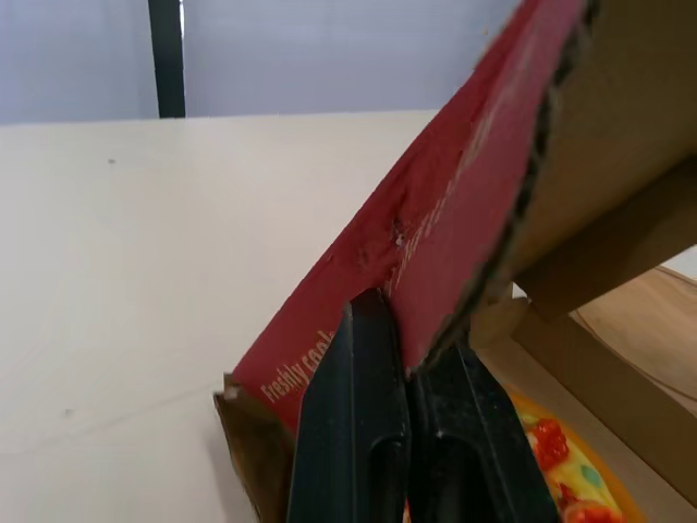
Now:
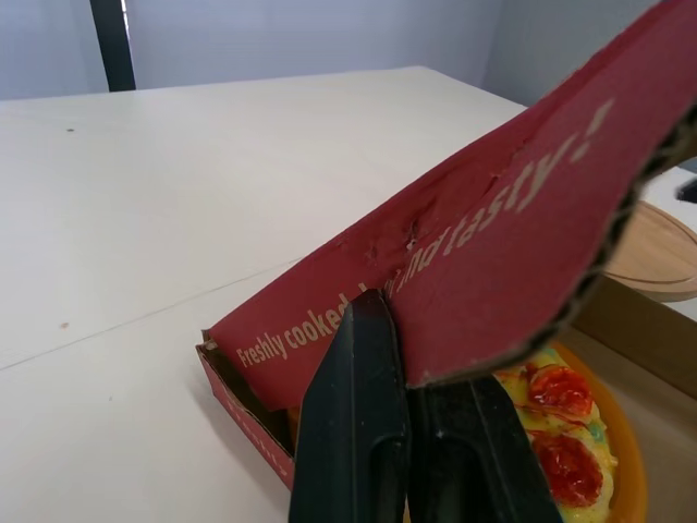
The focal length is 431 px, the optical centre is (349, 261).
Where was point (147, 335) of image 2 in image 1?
[158, 396]
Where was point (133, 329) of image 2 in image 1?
[144, 389]
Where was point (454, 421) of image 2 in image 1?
on the gripper
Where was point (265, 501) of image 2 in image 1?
out of view
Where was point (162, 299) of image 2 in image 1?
[178, 355]
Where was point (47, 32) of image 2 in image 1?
[107, 58]
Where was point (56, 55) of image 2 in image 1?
[112, 80]
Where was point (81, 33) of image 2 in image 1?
[138, 60]
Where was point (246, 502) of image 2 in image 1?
out of view
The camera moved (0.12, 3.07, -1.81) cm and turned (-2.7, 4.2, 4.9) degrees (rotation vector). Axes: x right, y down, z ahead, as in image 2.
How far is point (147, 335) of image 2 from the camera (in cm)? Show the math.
Same point in image 1: (158, 396)
Lens distortion: small
With the camera's turn undone = (158, 396) rotated by (2.7, -4.2, -4.9) degrees = (134, 396)
Disparity in y = 396 − 335 = 61 px
Pixels from centre = 396 − 261 = 135 px
Depth = (focal length × move down − pixels from centre × move ahead) ÷ disparity = (431 × 3.07 − 135 × (-1.81)) ÷ 61 = (1323.17 − (-244.35)) ÷ 61 = 1567.52 ÷ 61 = 25.7 cm
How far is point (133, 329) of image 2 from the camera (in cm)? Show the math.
Same point in image 1: (144, 389)
Lens distortion: small
With the camera's turn undone = (144, 389) rotated by (2.7, -4.2, -4.9) degrees = (118, 390)
Disparity in y = 390 − 329 = 61 px
Pixels from centre = 390 − 261 = 129 px
Depth = (focal length × move down − pixels from centre × move ahead) ÷ disparity = (431 × 3.07 − 129 × (-1.81)) ÷ 61 = (1323.17 − (-233.49)) ÷ 61 = 1556.66 ÷ 61 = 25.5 cm
